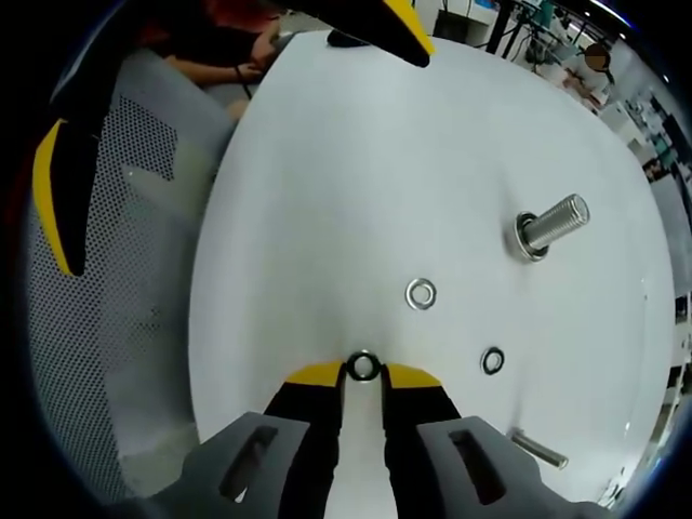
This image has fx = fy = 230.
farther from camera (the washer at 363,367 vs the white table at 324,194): the white table
